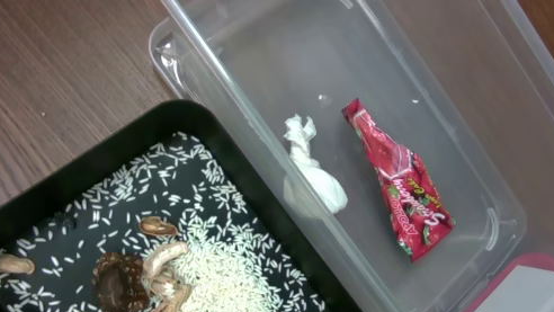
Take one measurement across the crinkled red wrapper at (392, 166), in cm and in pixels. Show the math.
Real size: about 13.0 cm
Opposite edges: (358, 100), (433, 246)
Size in the image = sqrt((433 - 358)^2 + (246 - 100)^2) = 164 px
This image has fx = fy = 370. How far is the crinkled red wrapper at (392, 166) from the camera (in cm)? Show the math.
Depth = focal length * real size / size in the image = 370 * 13.0 / 164 = 29.3 cm
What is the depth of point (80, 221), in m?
0.243
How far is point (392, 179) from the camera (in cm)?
28.6
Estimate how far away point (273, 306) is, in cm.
27.2
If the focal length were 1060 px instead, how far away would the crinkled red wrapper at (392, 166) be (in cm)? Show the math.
Depth = focal length * real size / size in the image = 1060 * 13.0 / 164 = 84.0 cm
